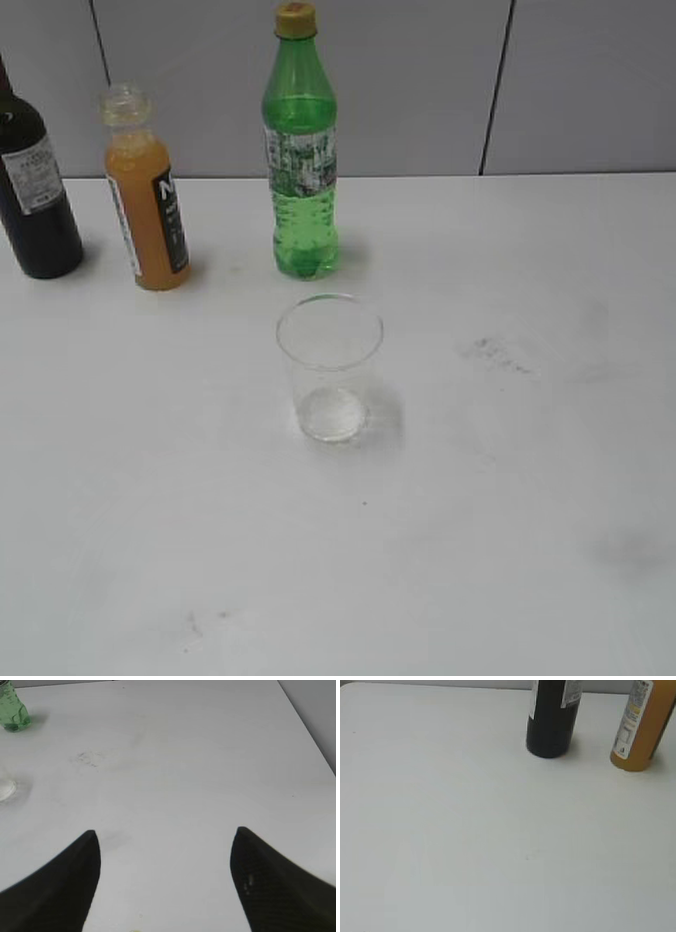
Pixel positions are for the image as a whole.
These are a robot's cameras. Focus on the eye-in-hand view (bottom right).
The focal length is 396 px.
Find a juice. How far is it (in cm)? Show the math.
Pixel: (643, 728)
Edge pixels: (624, 711), (664, 729)
Span in pixels = sqrt((664 - 624)**2 + (729 - 711)**2) = 44 px
Real span ~ 5.0 cm
Depth = focal length * real span / span in pixels = 396 * 5.0 / 44 = 45.0 cm
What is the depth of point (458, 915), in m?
0.37
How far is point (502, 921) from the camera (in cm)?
36.8
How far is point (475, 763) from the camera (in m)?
0.53
